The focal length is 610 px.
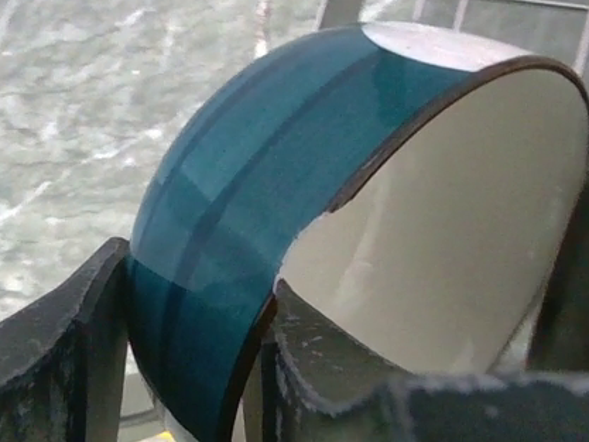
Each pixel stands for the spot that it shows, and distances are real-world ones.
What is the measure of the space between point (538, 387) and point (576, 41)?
0.233 m

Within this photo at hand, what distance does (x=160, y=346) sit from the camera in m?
0.108

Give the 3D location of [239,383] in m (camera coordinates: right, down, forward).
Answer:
(-0.009, 0.026, 0.099)

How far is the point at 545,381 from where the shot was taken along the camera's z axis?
0.121 feet

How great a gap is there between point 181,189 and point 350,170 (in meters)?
0.033

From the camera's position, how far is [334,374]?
7.5 cm

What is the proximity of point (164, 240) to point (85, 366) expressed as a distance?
33 mm

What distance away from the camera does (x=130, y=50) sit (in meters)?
0.309

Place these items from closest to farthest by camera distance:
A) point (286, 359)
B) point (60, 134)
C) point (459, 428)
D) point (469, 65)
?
point (459, 428) → point (286, 359) → point (469, 65) → point (60, 134)

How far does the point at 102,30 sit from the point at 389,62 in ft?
0.828

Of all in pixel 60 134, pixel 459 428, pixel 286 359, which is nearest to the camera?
pixel 459 428

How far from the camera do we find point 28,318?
9.1 centimetres

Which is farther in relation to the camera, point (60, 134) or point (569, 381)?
point (60, 134)

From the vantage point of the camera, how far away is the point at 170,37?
0.300 meters

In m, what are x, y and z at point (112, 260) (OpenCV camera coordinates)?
(-0.037, 0.008, 0.121)

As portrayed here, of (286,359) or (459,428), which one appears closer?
(459,428)

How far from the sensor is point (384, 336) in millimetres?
169

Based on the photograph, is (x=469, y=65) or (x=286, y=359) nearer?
(x=286, y=359)

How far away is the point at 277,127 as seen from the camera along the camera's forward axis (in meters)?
0.106

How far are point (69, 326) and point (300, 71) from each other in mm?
61

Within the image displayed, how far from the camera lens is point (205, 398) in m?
0.102

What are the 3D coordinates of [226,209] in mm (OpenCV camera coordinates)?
(-12, -2, 104)

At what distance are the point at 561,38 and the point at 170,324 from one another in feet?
0.653
